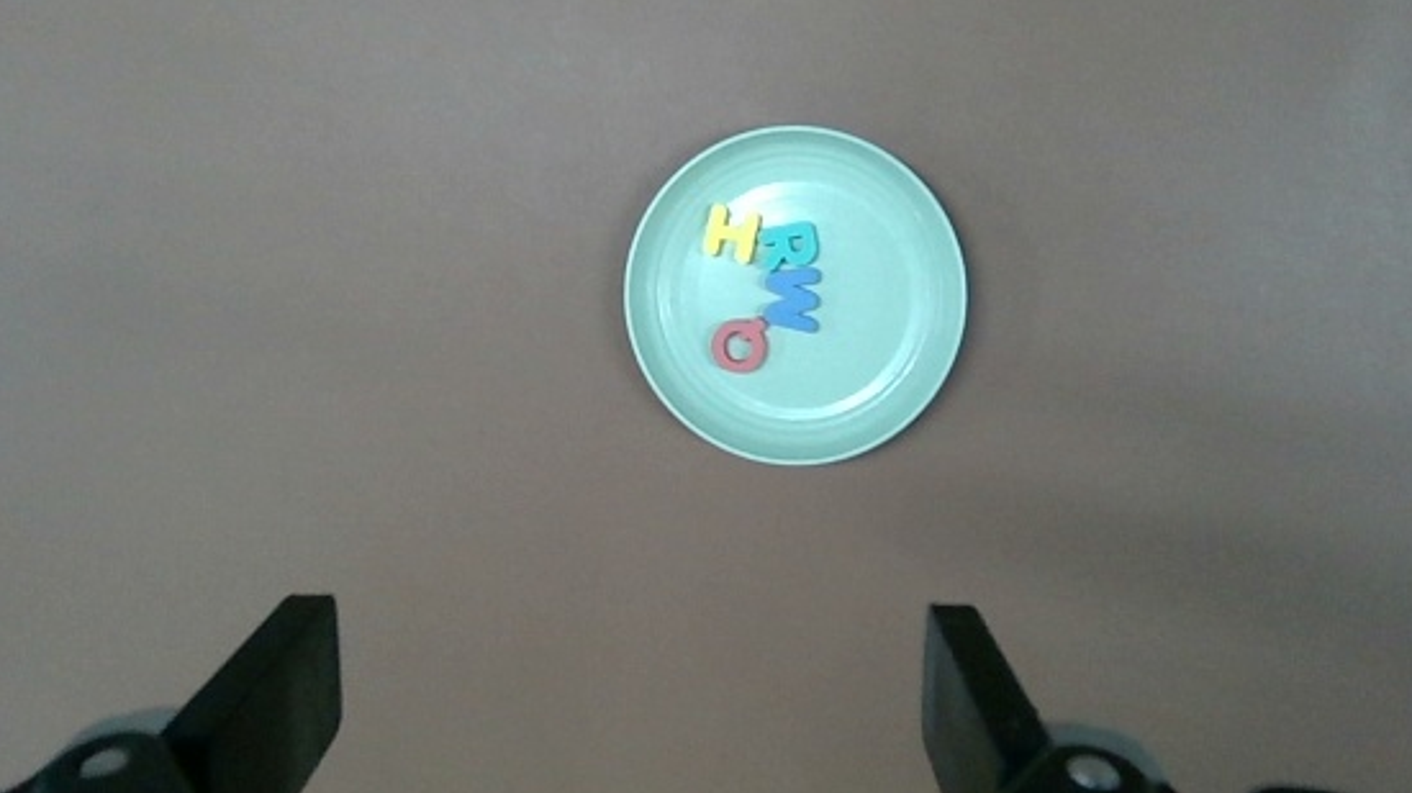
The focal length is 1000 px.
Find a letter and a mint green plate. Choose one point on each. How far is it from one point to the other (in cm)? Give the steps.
Letter: at (748, 332), depth ~ 60.7 cm
Mint green plate: at (838, 388), depth ~ 60.0 cm
Offset across the image ~ 6.3 cm
Depth offset = 60.7 - 60.0 = 0.7 cm
Straight-line distance = sqrt(offset across the image**2 + depth offset**2) = sqrt(6.3**2 + 0.7**2) = 6.3 cm
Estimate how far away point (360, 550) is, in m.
0.666
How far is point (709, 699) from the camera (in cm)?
63.2
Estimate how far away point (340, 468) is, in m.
0.665
